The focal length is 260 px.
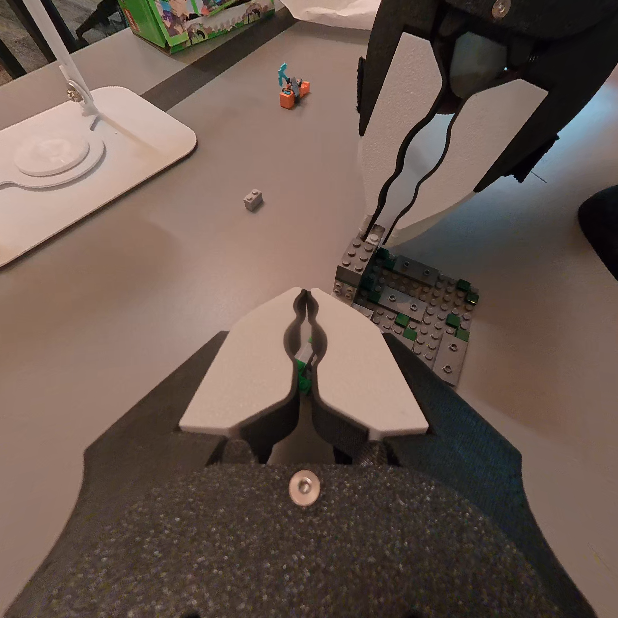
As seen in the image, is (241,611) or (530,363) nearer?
(241,611)

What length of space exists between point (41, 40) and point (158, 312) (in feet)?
6.483

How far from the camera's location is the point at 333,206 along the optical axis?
0.234m

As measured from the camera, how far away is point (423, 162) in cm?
26.1

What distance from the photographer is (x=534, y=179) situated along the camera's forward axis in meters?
0.251

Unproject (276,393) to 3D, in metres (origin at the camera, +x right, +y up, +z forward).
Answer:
(-0.009, -0.023, 0.072)

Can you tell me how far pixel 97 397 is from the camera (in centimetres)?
16.3

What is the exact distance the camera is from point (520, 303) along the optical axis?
0.195 metres

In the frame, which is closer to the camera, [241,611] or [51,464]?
[241,611]

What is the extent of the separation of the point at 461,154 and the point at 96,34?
2.977m

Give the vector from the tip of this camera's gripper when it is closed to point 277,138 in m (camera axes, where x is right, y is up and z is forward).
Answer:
(-0.032, 0.170, 0.130)

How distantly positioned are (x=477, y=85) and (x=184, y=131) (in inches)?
10.43

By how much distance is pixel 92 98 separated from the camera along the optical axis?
0.875 feet

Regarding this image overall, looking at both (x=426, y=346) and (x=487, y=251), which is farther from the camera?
(x=487, y=251)

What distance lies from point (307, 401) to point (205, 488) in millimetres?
119

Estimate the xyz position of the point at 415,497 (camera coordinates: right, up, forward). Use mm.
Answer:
(20, -35, 48)

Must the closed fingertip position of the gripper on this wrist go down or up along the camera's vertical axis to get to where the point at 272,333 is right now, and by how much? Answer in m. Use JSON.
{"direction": "down", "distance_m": 0.018}

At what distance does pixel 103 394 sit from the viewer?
6.44 inches

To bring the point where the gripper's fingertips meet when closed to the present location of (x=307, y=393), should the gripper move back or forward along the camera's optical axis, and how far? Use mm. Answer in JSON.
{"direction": "forward", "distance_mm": 21}

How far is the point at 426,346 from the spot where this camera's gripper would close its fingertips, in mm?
94

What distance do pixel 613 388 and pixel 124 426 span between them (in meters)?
0.266

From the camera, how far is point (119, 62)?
13.16 inches

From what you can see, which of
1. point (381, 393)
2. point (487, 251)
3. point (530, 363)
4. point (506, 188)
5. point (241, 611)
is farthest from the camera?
point (506, 188)

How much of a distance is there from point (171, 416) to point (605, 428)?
24.0 centimetres

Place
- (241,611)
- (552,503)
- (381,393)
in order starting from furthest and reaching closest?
1. (552,503)
2. (381,393)
3. (241,611)

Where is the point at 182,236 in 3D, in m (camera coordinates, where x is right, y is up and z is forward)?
(-0.106, 0.061, 0.217)

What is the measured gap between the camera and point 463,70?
0.427 ft
